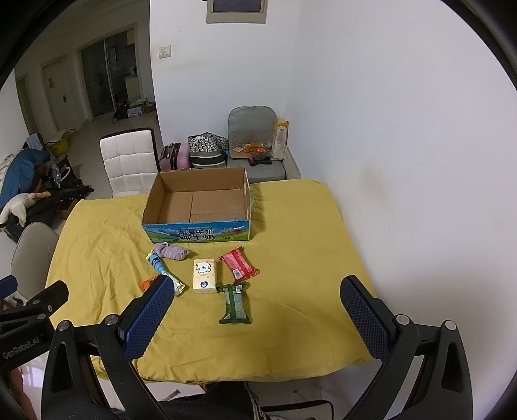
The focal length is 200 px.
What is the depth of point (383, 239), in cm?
50.1
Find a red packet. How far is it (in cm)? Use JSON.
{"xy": [236, 261], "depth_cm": 57.7}
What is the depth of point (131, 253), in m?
0.574
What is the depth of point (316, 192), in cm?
78.9
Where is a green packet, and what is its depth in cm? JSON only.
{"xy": [236, 315], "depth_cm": 47.4}
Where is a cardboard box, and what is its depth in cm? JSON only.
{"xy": [191, 204], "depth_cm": 72.5}
